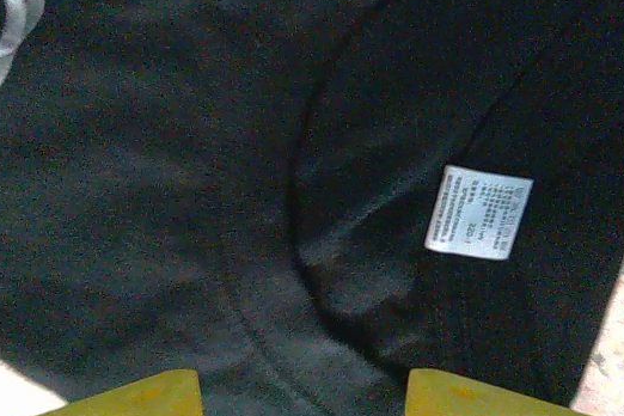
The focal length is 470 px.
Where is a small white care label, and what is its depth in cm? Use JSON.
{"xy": [477, 212], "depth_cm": 15.1}
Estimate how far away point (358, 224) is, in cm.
15.3
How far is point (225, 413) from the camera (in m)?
0.171
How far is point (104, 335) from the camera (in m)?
0.174
